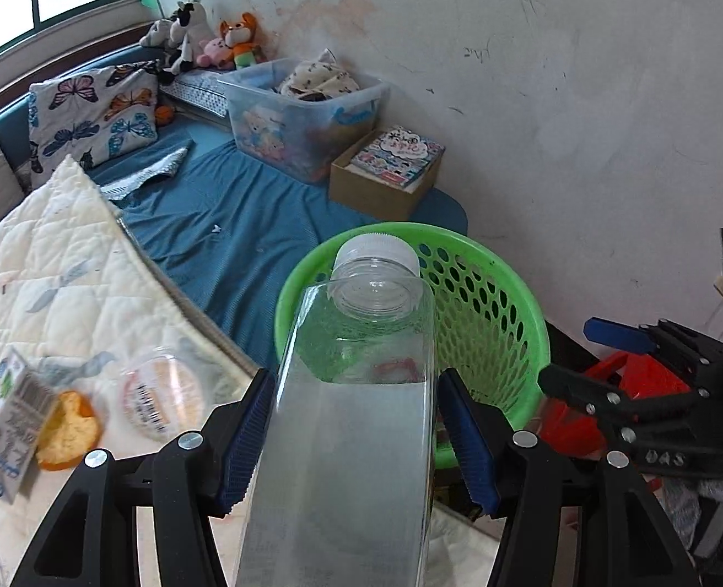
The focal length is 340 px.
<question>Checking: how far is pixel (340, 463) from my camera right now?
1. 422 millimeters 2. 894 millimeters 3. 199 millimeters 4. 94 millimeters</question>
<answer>4. 94 millimeters</answer>
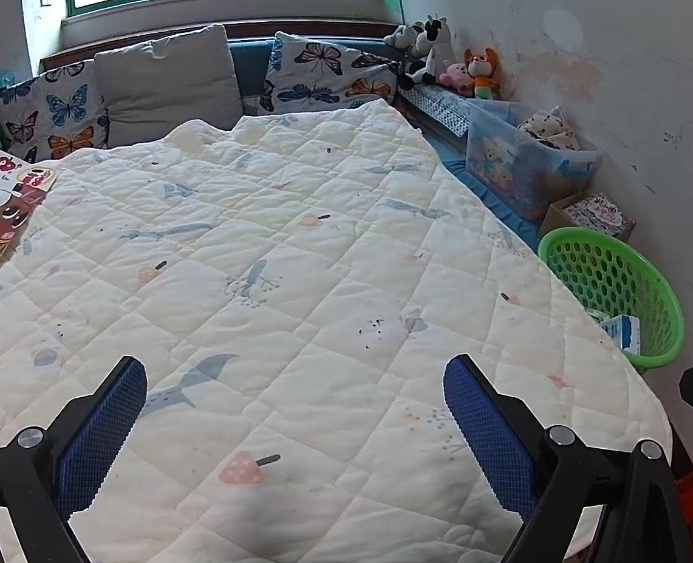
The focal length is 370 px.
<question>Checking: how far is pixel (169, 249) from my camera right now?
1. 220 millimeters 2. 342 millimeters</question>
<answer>2. 342 millimeters</answer>
